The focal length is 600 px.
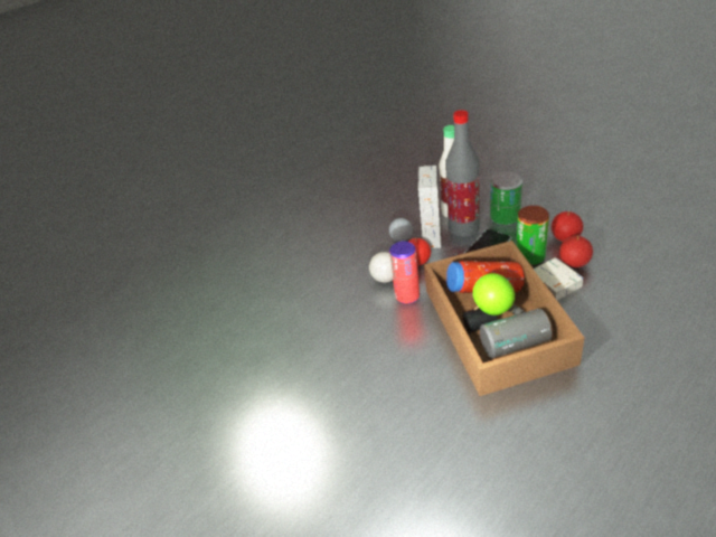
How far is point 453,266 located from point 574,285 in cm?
26.4

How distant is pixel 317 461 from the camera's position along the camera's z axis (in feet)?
3.333

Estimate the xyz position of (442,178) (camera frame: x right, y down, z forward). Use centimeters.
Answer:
(20.2, -21.5, 141.6)

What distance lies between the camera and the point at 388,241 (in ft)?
4.730

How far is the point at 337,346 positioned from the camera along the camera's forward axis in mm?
1207

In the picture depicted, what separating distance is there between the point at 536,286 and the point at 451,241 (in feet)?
0.962

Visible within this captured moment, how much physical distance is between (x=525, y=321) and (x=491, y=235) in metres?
0.346

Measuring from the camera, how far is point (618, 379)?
104.8 cm

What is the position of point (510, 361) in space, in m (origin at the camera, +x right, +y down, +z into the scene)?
(0.266, 0.163, 1.025)

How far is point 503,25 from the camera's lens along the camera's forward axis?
2411mm

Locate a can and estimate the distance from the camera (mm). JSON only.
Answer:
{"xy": [533, 233], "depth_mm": 1244}

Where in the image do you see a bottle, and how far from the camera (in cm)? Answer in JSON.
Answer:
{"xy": [462, 181], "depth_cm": 131.6}

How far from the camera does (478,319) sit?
115.3 centimetres

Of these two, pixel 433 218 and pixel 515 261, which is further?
pixel 433 218

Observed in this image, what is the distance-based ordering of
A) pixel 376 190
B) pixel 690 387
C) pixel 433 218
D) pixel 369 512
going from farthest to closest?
pixel 376 190, pixel 433 218, pixel 690 387, pixel 369 512

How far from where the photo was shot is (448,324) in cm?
116.9

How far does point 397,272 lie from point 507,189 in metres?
0.352

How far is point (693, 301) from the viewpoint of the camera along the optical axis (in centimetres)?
116.0

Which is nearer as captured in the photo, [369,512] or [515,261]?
[369,512]
